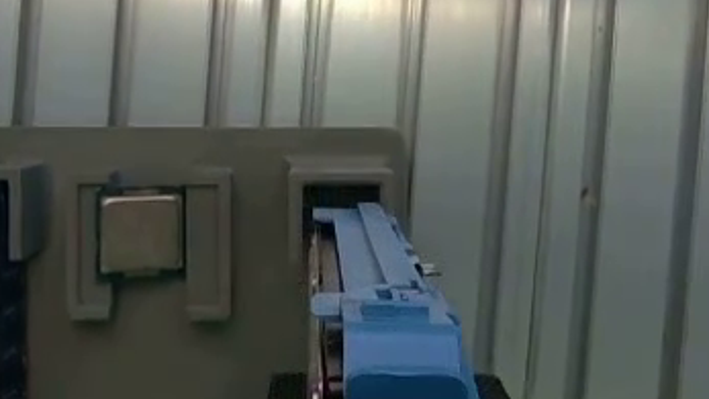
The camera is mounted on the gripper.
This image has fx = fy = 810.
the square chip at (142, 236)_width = 3.2 cm
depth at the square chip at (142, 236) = 32.0 cm
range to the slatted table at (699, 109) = 34.2 cm
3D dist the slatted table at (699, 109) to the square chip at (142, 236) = 23.7 cm
